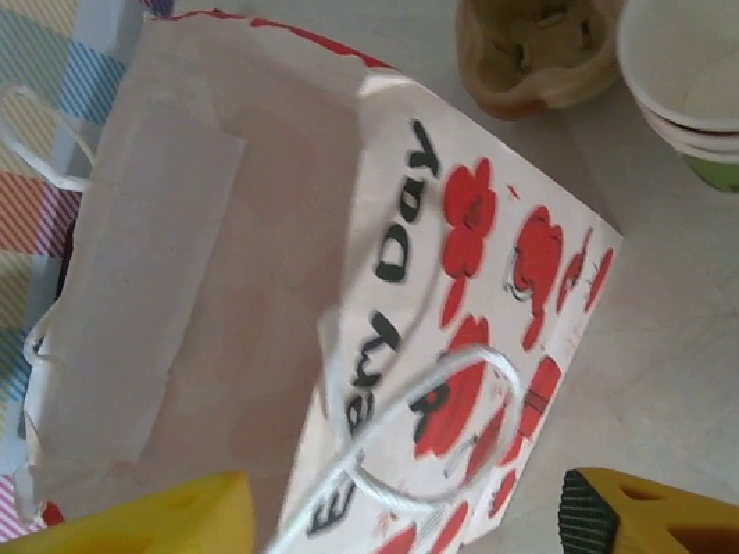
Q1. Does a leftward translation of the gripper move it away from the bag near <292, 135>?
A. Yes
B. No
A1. B. No

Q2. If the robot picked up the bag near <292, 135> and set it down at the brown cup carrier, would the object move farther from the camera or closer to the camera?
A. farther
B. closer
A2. A. farther

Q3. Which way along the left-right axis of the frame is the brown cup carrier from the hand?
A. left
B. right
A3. B. right

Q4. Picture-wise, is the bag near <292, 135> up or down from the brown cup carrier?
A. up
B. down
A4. B. down

